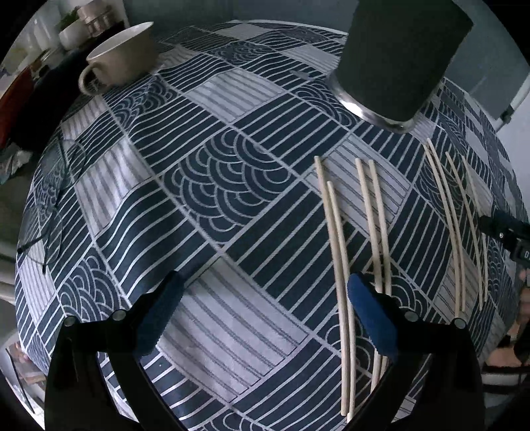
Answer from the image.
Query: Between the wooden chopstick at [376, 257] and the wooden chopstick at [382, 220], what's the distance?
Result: about 1.1 inches
